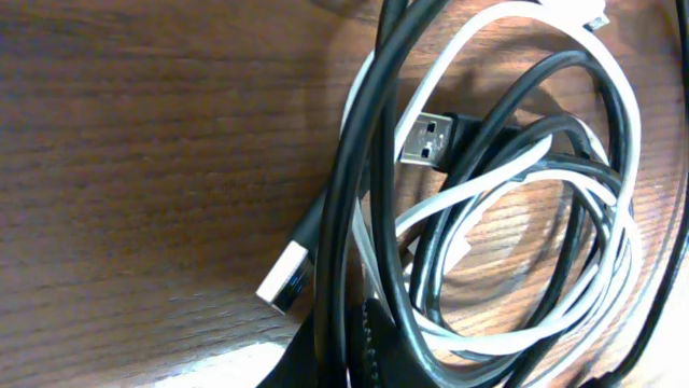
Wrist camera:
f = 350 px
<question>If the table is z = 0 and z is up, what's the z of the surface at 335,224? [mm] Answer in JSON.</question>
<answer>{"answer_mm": 16}</answer>
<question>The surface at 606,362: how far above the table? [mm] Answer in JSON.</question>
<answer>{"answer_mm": 0}</answer>
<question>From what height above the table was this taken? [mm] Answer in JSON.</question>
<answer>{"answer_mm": 77}</answer>
